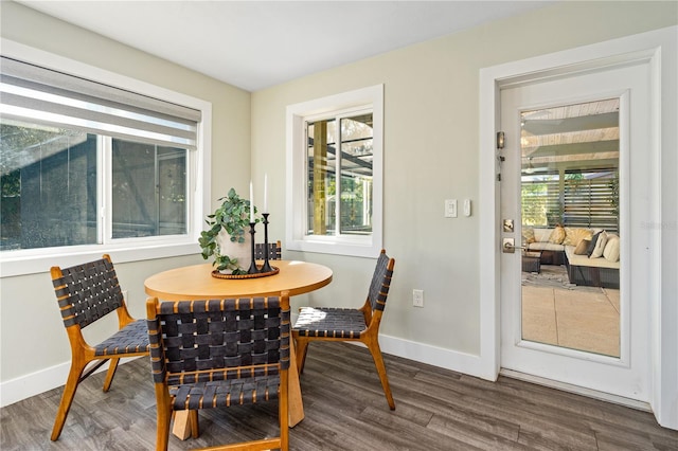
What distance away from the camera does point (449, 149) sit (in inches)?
90.6

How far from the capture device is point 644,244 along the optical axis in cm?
185

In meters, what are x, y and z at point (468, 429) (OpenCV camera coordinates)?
(0.67, 1.06, 1.68)

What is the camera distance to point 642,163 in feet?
6.05

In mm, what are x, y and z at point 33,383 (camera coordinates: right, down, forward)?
(-1890, 979, 2000)

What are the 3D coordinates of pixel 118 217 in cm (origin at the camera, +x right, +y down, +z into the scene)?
(-171, -6, 251)

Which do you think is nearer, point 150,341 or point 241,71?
point 150,341

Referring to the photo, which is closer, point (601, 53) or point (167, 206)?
point (601, 53)

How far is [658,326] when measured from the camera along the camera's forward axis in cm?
174

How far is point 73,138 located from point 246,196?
4.82 feet

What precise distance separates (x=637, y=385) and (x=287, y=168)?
9.74 feet

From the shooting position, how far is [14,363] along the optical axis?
1.95 metres

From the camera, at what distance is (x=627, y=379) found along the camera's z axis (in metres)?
1.91

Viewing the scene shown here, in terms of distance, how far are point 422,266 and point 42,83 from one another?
110 inches

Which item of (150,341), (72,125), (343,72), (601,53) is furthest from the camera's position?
(343,72)

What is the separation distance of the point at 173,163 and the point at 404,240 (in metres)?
2.11

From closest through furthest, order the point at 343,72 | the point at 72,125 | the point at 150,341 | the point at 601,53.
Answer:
the point at 150,341 < the point at 601,53 < the point at 72,125 < the point at 343,72

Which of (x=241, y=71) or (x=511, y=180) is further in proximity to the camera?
(x=241, y=71)

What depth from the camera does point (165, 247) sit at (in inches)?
105

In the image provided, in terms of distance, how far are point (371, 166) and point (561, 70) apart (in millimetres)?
1461

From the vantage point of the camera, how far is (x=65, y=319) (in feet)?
5.16

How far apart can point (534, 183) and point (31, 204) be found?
3.33 meters

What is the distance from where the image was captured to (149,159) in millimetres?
2689
